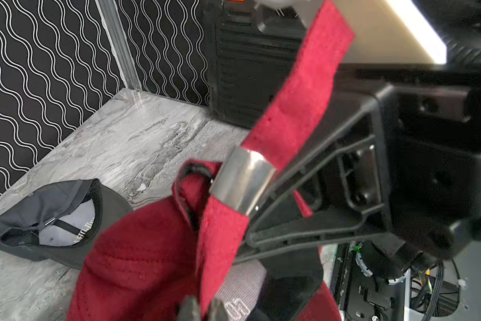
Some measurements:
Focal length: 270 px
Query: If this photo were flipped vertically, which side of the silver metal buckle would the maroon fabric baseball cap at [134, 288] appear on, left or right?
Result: Left
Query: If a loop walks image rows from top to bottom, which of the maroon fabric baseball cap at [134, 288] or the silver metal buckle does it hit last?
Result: The maroon fabric baseball cap
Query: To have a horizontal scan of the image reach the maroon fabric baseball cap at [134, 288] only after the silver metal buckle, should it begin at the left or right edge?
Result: Right
